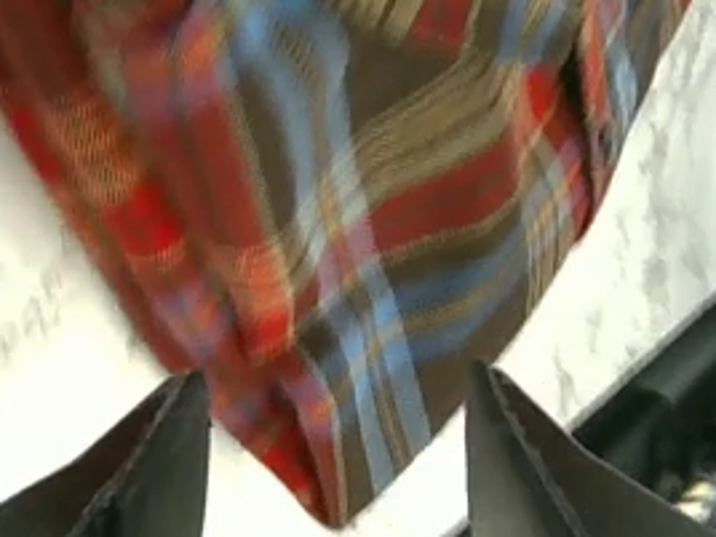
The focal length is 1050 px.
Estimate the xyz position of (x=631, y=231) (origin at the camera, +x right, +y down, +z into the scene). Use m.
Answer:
(0.127, -0.017, 0.487)

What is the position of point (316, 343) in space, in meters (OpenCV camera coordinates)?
(-0.010, 0.017, 0.242)

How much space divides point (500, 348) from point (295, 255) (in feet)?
0.318

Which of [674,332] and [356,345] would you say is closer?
[356,345]

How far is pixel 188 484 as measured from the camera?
0.118 m

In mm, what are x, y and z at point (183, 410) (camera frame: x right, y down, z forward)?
(-21, 17, 123)

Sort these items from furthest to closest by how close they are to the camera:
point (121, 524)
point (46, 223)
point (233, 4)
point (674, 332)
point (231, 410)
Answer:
1. point (674, 332)
2. point (231, 410)
3. point (46, 223)
4. point (233, 4)
5. point (121, 524)

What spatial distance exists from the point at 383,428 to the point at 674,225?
1.025ft

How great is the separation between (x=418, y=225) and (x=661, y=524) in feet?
0.531

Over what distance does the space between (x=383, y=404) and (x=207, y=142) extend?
103 millimetres

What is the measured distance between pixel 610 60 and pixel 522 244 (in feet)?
0.212

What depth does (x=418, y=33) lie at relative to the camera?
0.215 meters

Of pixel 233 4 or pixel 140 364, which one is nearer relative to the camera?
pixel 233 4

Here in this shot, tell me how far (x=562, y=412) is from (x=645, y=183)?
11.5 cm

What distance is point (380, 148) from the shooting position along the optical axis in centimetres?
22.6

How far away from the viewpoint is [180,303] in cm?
22.0

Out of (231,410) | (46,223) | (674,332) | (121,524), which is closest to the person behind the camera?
(121,524)

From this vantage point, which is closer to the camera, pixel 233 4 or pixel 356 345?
pixel 233 4

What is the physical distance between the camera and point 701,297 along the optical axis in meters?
0.600

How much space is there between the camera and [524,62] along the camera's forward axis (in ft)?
0.818

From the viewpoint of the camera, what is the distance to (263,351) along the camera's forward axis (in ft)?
0.758

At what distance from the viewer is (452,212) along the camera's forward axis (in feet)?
0.830

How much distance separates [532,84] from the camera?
0.261 metres
